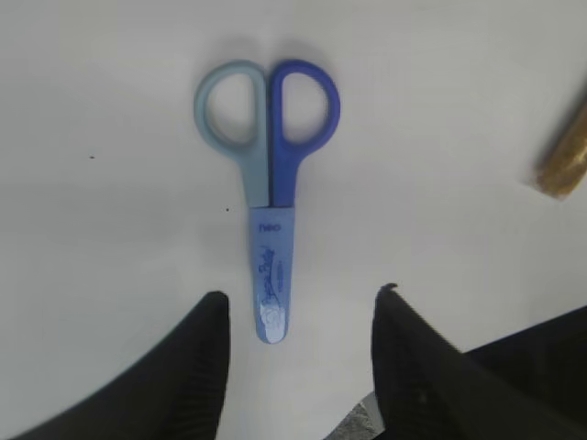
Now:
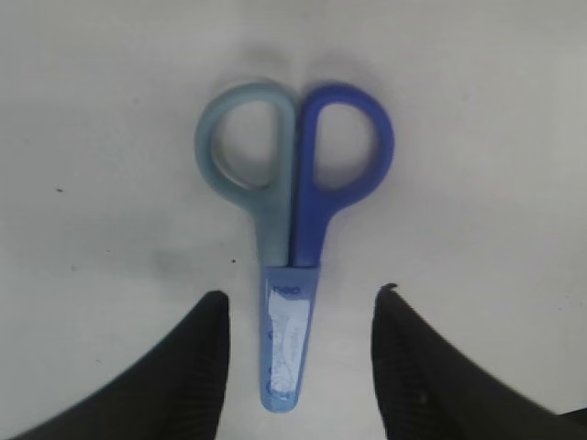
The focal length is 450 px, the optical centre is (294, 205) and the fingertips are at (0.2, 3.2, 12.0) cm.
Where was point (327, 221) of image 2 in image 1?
[297, 167]
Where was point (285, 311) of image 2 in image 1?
[270, 246]
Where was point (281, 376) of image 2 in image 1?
[271, 306]
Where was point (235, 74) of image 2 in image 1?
[217, 58]
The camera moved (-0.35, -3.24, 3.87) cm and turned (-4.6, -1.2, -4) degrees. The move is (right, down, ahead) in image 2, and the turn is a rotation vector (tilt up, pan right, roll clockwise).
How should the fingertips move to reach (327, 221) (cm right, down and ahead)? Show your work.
Same point in image 1: (297, 167)
Lens distortion: small
With the camera's turn undone = (297, 167) rotated by (4.6, 1.2, 4) degrees = (310, 131)
Shift in y = 131 - 221 = -90 px
Pixels from centre = 131 - 205 = -74 px
Depth = (focal length * move down - pixels from centre * move ahead) / shift = (450 * (-3.24) - (-74) * 3.87) / (-90) = (-1458 - (-286.38)) / (-90) = -1171.62 / (-90) = 13.0 cm
Right of the camera = (x - centre x) * depth / focal length = (327 - 294) * 13.0 / 450 = 1.0 cm
Down from the camera = (y - centre y) * depth / focal length = (221 - 205) * 13.0 / 450 = 0.5 cm
From the fingertips = (right, down, depth) - fingertips = (1.0, 0.5, 13.0) - (0.2, 3.2, 12.0) = (0.8, -2.7, 1.0) cm
Between the fingers? no
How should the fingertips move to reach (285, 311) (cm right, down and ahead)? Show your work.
Same point in image 1: (270, 246)
Lens distortion: small
With the camera's turn undone = (270, 246) rotated by (4.6, 1.2, 4) degrees = (278, 208)
Shift in y = 208 - 311 = -103 px
Pixels from centre = 208 - 205 = 3 px
Depth = (focal length * move down - pixels from centre * move ahead) / shift = (450 * (-3.24) - 3 * 3.87) / (-103) = (-1458 - 11.61) / (-103) = -1469.61 / (-103) = 14.3 cm
Right of the camera = (x - centre x) * depth / focal length = (285 - 294) * 14.3 / 450 = -0.3 cm
Down from the camera = (y - centre y) * depth / focal length = (311 - 205) * 14.3 / 450 = 3.4 cm
From the fingertips = (right, down, depth) - fingertips = (-0.3, 3.4, 14.3) - (0.2, 3.2, 12.0) = (-0.5, 0.2, 2.3) cm
Between the fingers? no
